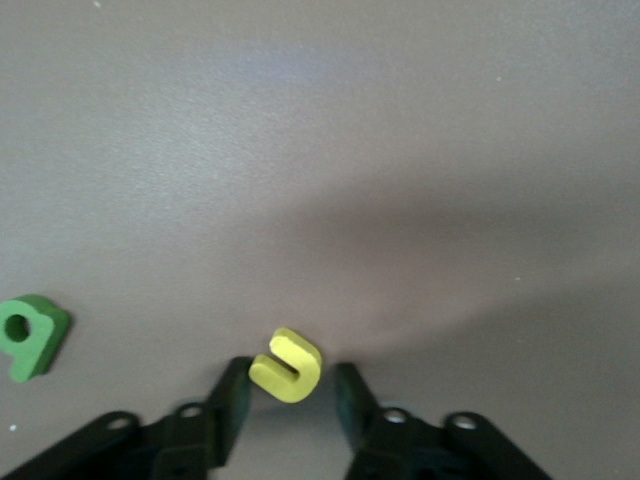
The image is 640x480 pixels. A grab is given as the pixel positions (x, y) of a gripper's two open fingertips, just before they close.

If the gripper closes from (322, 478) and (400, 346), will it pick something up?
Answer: No

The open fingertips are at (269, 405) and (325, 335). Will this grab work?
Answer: Yes

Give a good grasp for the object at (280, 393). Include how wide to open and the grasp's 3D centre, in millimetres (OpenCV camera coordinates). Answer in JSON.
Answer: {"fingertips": [[239, 332], [338, 397]], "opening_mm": 47, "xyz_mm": [-13, 48, 152]}

